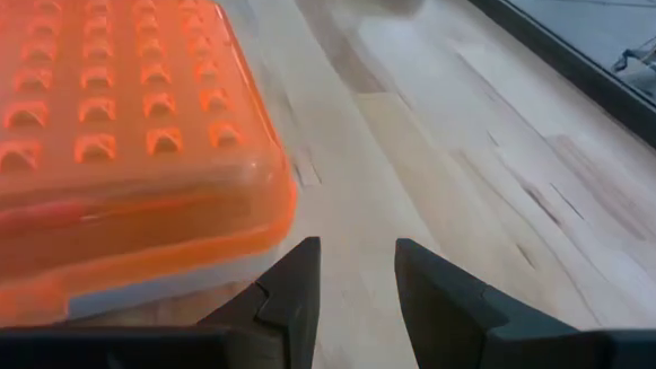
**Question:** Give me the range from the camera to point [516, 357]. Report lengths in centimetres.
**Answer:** Seen from the camera, point [516, 357] lies at a depth of 5.1 cm.

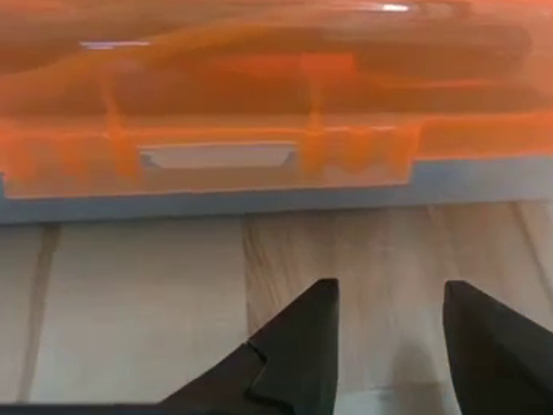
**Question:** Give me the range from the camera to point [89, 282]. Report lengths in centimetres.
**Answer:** Seen from the camera, point [89, 282] lies at a depth of 12.5 cm.

